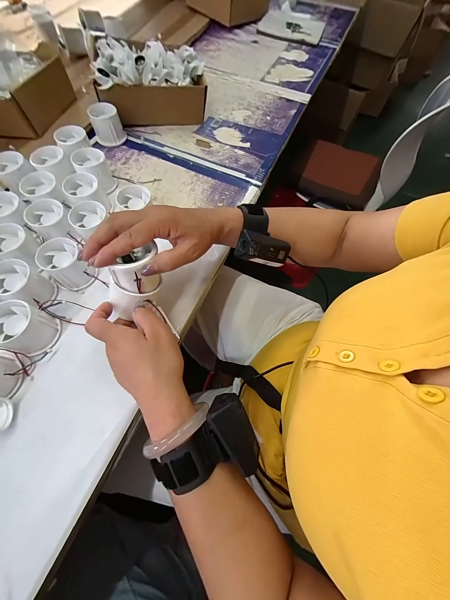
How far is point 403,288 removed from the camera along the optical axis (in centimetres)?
20.1

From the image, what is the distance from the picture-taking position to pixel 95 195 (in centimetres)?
33.8

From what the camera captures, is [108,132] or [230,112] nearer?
[108,132]

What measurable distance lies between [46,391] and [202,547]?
0.762ft

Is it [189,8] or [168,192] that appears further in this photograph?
[189,8]

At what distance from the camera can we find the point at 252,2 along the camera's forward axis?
0.695m

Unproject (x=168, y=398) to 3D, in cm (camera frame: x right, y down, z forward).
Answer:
(-5.2, 9.1, 20.8)

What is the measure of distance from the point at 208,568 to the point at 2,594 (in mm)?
186

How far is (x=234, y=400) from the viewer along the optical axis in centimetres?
21.0

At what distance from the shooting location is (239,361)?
1.484 ft

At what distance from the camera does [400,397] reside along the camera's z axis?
0.154 meters

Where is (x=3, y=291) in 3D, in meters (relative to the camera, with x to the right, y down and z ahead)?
(-0.273, -0.011, 0.278)

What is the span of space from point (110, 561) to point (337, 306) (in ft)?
1.876

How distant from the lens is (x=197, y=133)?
49.4cm

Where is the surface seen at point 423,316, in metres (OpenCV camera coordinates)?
(0.154, 0.013, 0.175)

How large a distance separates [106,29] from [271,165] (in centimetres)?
66.0

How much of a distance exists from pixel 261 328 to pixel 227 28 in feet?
3.129

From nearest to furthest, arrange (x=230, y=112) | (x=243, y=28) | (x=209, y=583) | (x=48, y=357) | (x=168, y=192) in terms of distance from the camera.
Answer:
(x=209, y=583) < (x=48, y=357) < (x=168, y=192) < (x=230, y=112) < (x=243, y=28)

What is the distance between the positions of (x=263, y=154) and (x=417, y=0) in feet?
5.559

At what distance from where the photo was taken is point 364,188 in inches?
37.08

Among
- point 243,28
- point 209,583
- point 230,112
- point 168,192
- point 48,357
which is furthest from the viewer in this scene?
point 243,28

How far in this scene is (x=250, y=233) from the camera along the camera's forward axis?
265mm
